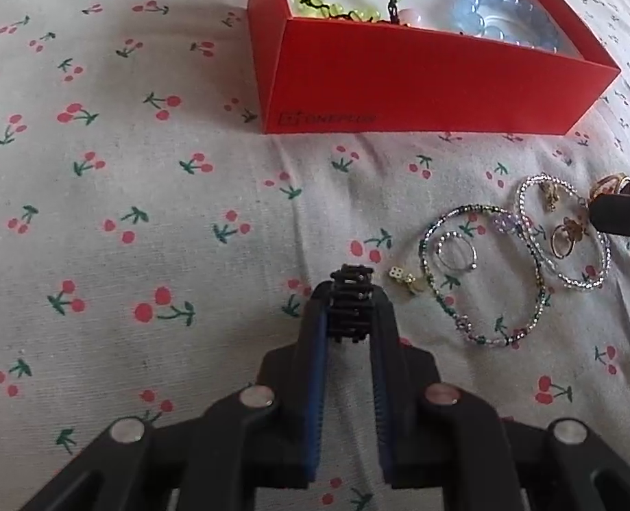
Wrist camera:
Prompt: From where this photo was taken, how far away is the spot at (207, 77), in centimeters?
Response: 16.4 cm

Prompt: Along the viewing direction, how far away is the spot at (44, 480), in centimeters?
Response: 9.4 cm

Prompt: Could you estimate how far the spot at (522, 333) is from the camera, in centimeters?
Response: 14.8 cm

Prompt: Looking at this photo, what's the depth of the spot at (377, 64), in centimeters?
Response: 13.9 cm

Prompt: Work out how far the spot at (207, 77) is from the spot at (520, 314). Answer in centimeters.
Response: 16.3 cm

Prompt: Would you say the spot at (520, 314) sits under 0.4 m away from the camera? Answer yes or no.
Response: yes

